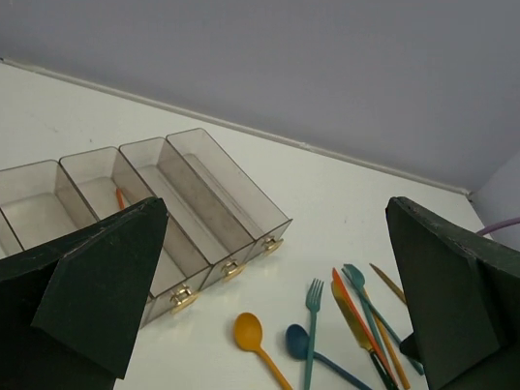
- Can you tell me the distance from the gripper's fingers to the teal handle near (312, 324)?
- 16.8 inches.
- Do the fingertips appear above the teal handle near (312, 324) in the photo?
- Yes.
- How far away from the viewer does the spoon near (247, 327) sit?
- 18.3 inches.
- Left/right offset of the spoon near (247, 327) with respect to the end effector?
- Left 1.8 inches.
